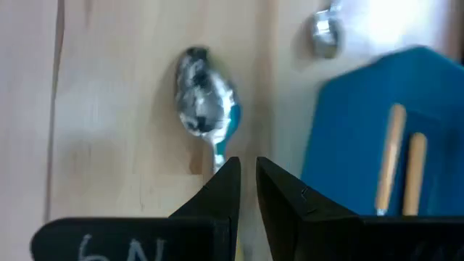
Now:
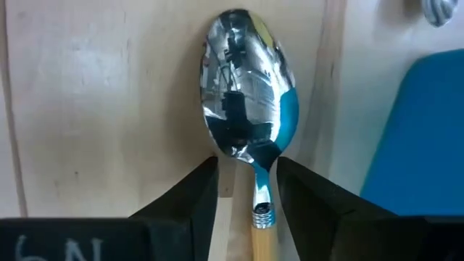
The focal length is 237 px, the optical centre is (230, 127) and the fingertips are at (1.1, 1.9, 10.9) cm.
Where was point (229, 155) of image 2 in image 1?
[197, 138]
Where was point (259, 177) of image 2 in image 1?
[218, 149]
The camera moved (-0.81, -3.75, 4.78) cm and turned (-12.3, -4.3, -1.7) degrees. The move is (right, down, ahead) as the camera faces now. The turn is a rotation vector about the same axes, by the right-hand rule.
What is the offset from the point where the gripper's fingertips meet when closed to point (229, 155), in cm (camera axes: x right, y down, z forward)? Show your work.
In image 1: (197, 138)
Lens distortion: small
Without the rotation = (197, 138) rotated by (12.3, 4.3, 1.7) degrees = (215, 86)
Disparity in y = 86 - 155 = -69 px
Pixels from centre = 86 - 127 = -41 px
Depth = (focal length * move down - pixels from centre * move ahead) / disparity = (237 * (-3.75) - (-41) * 4.78) / (-69) = (-888.75 - (-195.98)) / (-69) = -692.77 / (-69) = 10.0 cm
Right of the camera = (x - centre x) * depth / focal length = (229 - 230) * 10.0 / 237 = 0.0 cm
Down from the camera = (y - centre y) * depth / focal length = (155 - 127) * 10.0 / 237 = 1.2 cm
From the fingertips = (right, down, depth) - fingertips = (0.0, 1.2, 10.0) - (1.1, 1.9, 10.9) = (-1.1, -0.7, -0.9) cm
Between the fingers? yes
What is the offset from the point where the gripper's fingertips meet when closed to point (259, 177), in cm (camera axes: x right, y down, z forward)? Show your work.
In image 1: (218, 149)
Lens distortion: small
Without the rotation = (218, 149) rotated by (12.3, 4.3, 1.7) degrees = (236, 98)
Disparity in y = 98 - 177 = -79 px
Pixels from centre = 98 - 127 = -29 px
Depth = (focal length * move down - pixels from centre * move ahead) / disparity = (237 * (-3.75) - (-29) * 4.78) / (-79) = (-888.75 - (-138.62)) / (-79) = -750.13 / (-79) = 9.5 cm
Right of the camera = (x - centre x) * depth / focal length = (259 - 230) * 9.5 / 237 = 1.2 cm
Down from the camera = (y - centre y) * depth / focal length = (177 - 127) * 9.5 / 237 = 2.0 cm
From the fingertips = (right, down, depth) - fingertips = (1.2, 2.0, 9.5) - (1.1, 1.9, 10.9) = (0.1, 0.1, -1.4) cm
Between the fingers? yes
